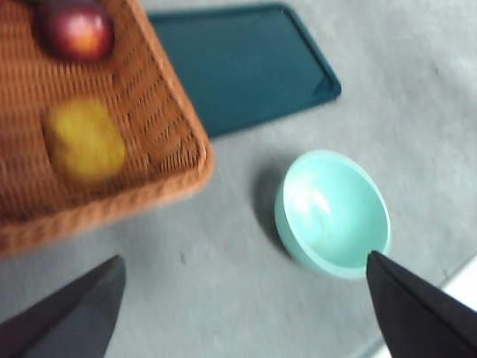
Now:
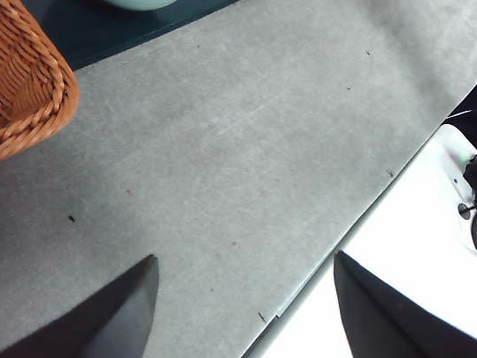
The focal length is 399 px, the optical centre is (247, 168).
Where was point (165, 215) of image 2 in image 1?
[250, 269]
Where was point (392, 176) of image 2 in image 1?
[445, 274]
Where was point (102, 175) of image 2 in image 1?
[208, 227]
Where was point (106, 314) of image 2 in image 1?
on the gripper
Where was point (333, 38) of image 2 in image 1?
[403, 143]
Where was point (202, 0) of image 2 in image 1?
[299, 100]
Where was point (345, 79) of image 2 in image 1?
[410, 180]
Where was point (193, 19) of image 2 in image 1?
[290, 114]
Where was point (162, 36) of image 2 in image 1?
[265, 124]
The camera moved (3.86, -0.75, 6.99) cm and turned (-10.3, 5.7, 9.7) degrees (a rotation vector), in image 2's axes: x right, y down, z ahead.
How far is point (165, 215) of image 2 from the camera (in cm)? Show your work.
Same point in image 1: (250, 269)
Lens distortion: small
With the camera's turn undone = (250, 269) rotated by (10.3, -5.7, -9.7) degrees = (221, 197)
Shift in x = 221 - 165 = 56 px
Pixels from centre = 221 - 247 = -26 px
Depth = (focal length × move right - pixels from centre × move ahead) / shift = (399 × 3.86 - (-26) × 6.99) / 56 = (1540.14 - (-181.74)) / 56 = 1721.88 / 56 = 30.7 cm
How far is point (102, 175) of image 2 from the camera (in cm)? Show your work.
Same point in image 1: (208, 227)
Lens distortion: small
With the camera's turn undone = (208, 227) rotated by (10.3, -5.7, -9.7) degrees = (173, 165)
Shift in x = 173 - 102 = 71 px
Pixels from centre = 173 - 247 = -74 px
Depth = (focal length × move right - pixels from centre × move ahead) / shift = (399 × 3.86 - (-74) × 6.99) / 71 = (1540.14 - (-517.26)) / 71 = 2057.4 / 71 = 29.0 cm
